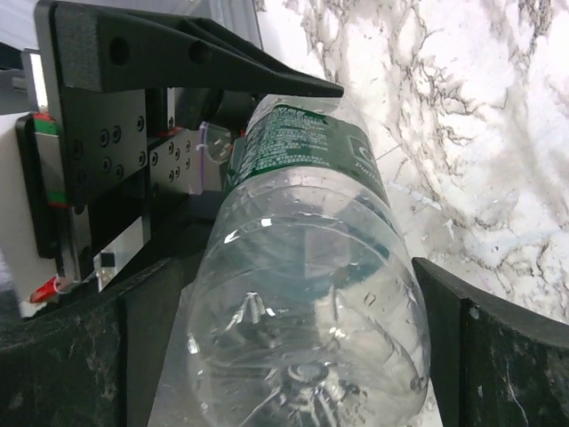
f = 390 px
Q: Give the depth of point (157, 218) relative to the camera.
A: roughly 19.1 cm
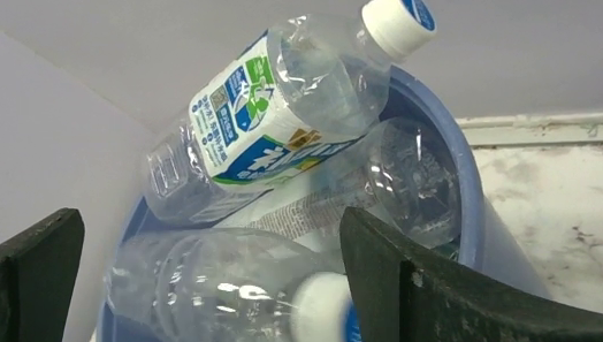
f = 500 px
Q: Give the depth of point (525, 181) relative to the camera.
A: roughly 49.3 cm
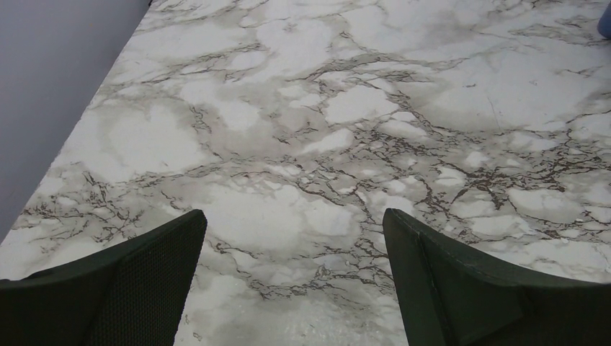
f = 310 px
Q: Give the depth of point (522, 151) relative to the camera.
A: roughly 21.5 cm
